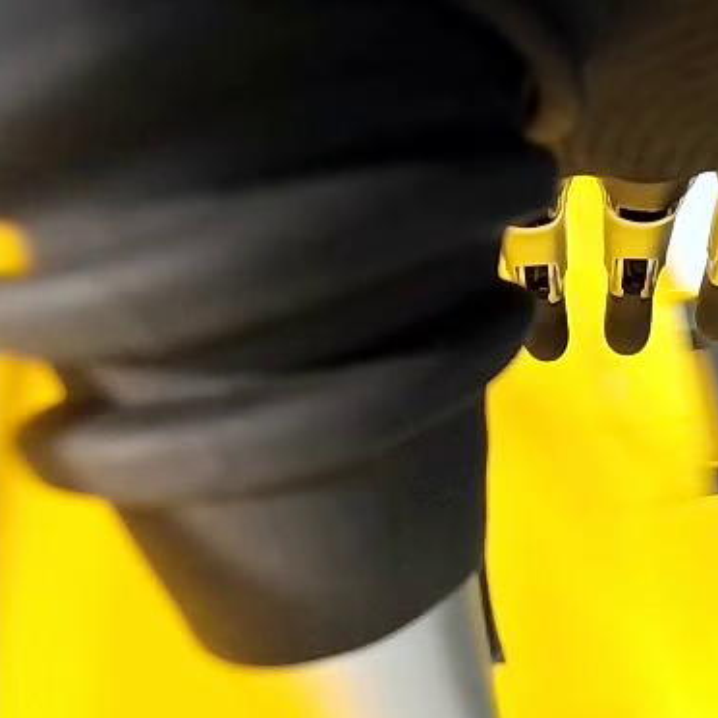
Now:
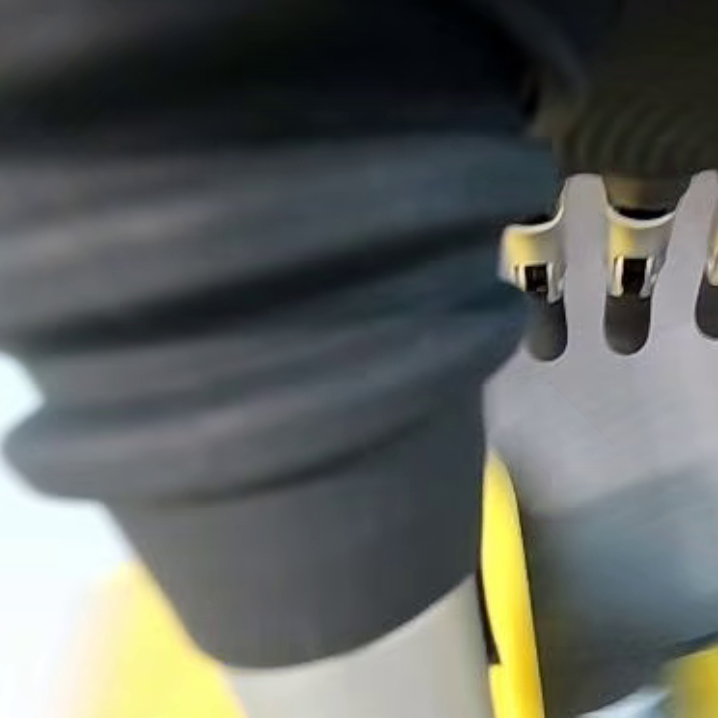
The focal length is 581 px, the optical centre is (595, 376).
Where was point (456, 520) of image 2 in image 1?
on the gripper
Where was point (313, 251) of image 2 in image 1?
on the gripper
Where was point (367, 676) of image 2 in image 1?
on the gripper
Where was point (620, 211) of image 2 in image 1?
on the gripper
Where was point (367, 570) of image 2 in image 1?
on the gripper
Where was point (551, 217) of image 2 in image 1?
on the gripper
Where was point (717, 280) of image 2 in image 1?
on the gripper
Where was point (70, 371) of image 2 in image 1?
on the gripper
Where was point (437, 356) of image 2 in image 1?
on the gripper
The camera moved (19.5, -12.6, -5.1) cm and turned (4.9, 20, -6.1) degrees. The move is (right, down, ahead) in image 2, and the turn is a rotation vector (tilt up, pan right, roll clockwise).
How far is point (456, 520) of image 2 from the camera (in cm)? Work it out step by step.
In image 1: it moves with the camera, so can't triangulate
Estimated depth ~ 6.4 cm
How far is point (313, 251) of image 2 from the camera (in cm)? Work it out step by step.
In image 1: it moves with the camera, so can't triangulate
Estimated depth ~ 4.6 cm
